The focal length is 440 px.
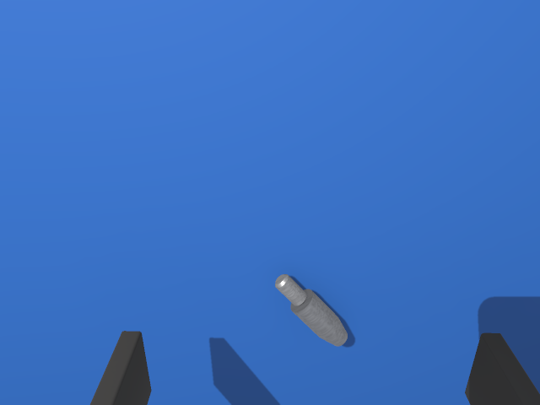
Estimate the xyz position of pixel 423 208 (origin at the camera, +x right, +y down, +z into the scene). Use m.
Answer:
(0.046, 0.002, 0.131)

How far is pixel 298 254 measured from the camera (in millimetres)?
140

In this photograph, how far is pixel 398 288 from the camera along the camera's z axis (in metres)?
0.14

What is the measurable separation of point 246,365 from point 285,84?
0.10 m

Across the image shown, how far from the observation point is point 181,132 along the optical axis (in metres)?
0.12

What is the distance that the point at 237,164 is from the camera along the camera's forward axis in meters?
0.13

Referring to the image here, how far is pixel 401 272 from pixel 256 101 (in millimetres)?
72

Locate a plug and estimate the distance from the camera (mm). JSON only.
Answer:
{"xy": [312, 311], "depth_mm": 139}

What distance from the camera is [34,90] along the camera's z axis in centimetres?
11.7

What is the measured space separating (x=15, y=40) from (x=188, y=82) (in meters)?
0.04

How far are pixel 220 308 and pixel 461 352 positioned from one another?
0.289 ft

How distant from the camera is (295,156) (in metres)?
0.12

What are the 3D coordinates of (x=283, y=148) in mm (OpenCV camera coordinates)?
(4, -15, 123)

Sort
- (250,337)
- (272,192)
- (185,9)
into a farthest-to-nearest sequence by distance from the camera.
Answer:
(250,337) > (272,192) > (185,9)

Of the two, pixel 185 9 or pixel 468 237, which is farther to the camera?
pixel 468 237

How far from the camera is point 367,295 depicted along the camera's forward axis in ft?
0.48

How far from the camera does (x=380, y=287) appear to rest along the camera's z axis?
0.476 ft

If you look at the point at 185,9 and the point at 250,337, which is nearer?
the point at 185,9
